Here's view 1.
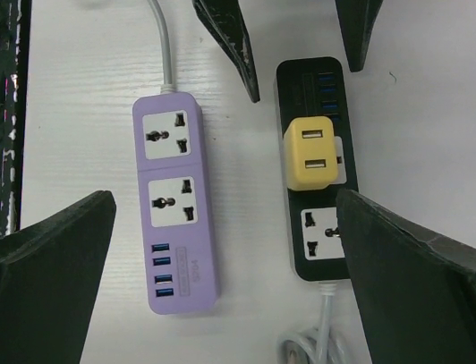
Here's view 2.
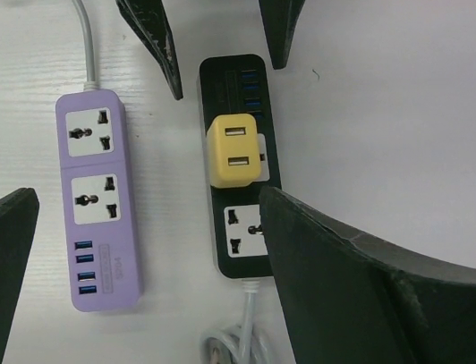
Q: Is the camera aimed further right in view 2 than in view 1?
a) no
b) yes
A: b)
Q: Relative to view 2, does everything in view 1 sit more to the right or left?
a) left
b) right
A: b)
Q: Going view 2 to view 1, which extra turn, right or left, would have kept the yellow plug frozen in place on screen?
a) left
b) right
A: b)
